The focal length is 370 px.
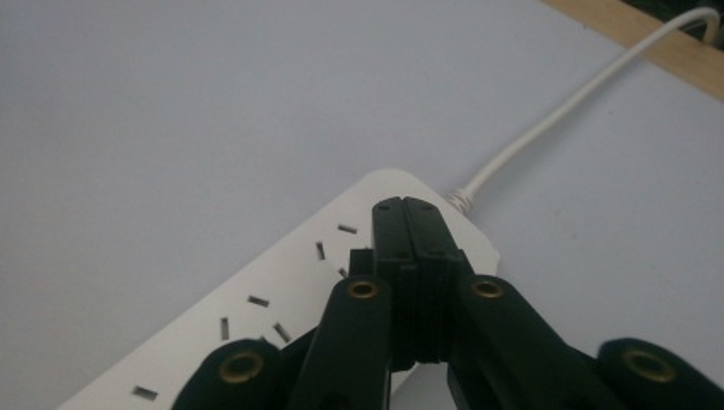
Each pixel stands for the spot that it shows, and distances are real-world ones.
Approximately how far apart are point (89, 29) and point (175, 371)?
252 millimetres

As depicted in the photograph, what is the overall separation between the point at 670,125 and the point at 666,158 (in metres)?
0.029

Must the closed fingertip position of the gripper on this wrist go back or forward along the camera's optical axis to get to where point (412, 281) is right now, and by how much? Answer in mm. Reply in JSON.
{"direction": "back", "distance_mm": 40}

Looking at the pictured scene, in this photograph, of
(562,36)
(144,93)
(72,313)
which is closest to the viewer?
(72,313)

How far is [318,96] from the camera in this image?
22.9cm

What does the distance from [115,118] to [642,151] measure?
0.309m

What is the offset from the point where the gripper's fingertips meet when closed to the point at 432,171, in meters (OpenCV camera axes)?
(0.030, -0.025, 0.090)

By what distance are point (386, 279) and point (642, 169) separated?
0.692 ft

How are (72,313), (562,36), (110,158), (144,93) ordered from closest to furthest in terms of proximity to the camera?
1. (72,313)
2. (110,158)
3. (144,93)
4. (562,36)

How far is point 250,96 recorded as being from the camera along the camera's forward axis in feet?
0.741

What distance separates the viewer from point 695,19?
0.275 m

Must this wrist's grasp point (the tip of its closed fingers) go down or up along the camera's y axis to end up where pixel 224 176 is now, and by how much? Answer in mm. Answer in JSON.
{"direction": "up", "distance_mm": 21}

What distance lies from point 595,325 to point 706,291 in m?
0.062

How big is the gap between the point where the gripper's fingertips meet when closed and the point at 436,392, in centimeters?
7.9

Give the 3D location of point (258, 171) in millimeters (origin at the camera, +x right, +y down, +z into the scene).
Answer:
(-54, -17, 197)

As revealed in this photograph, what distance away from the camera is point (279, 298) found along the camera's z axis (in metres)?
0.132

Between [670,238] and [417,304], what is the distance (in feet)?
0.616

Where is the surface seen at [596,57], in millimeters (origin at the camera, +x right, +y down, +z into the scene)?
(168, -105, 263)

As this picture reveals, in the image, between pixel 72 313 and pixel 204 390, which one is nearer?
pixel 204 390

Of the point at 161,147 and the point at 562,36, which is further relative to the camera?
the point at 562,36

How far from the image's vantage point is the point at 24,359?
14.5 centimetres

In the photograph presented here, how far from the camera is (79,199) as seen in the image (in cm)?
18.3

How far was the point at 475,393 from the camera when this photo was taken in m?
0.061

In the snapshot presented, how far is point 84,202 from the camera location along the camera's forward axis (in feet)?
0.597

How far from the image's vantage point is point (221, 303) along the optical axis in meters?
0.129

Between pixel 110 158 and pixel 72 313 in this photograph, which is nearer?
pixel 72 313

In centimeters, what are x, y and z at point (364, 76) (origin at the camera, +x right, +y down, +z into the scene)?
(0.2, -8.3, 24.1)
